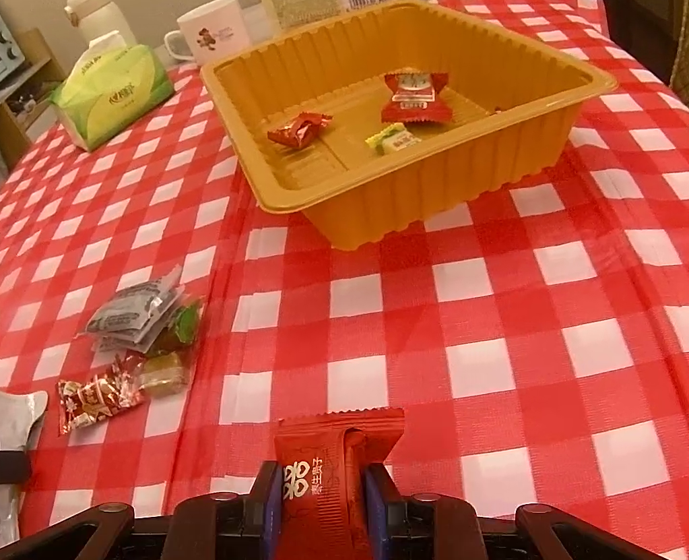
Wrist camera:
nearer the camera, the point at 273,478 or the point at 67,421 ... The point at 273,478.
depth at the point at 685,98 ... 0.757 meters.
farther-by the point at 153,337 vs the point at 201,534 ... 0.180 meters.
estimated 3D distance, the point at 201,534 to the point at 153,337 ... 0.196 meters.
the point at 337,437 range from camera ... 0.134 meters.
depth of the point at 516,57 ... 0.318 meters.
